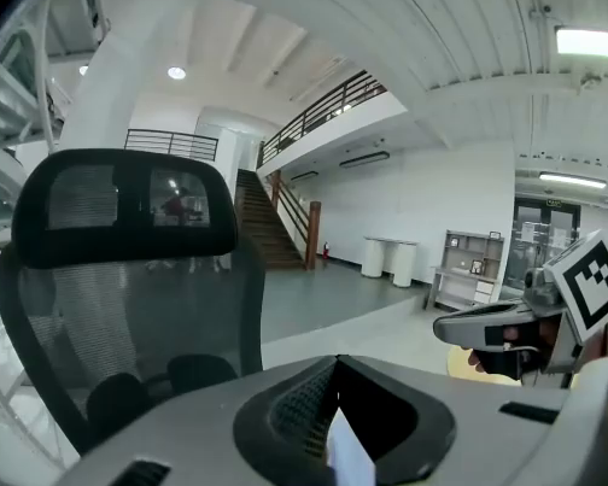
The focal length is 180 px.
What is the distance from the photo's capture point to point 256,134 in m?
5.642

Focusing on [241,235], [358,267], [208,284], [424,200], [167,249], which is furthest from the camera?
[358,267]

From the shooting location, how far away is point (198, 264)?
0.323 m

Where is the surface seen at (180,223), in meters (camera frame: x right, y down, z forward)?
(-0.199, -0.034, 0.273)

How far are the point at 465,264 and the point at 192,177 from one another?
308.2 centimetres

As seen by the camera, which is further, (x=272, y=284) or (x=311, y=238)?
(x=311, y=238)

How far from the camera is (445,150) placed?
2255mm

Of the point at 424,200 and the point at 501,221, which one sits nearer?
the point at 501,221

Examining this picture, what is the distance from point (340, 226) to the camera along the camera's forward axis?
13.793 feet

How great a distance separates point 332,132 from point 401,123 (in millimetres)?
1198

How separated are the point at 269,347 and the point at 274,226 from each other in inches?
125.02

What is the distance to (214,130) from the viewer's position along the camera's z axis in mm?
5155

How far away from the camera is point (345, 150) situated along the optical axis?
11.461 feet

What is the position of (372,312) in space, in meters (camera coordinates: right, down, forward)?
(0.653, 0.680, 1.594)

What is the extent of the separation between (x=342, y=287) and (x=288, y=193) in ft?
9.054

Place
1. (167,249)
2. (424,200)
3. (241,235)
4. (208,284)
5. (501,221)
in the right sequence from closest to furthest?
1. (167,249)
2. (208,284)
3. (241,235)
4. (501,221)
5. (424,200)

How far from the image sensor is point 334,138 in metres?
2.795

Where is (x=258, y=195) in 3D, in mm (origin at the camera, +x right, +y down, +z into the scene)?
(-1208, -1252, 4827)

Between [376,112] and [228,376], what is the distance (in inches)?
114.08

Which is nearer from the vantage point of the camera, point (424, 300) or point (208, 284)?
point (208, 284)

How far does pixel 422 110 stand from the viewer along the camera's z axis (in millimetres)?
1606

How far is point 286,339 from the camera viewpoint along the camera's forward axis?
3.743 ft

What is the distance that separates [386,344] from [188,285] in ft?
5.776
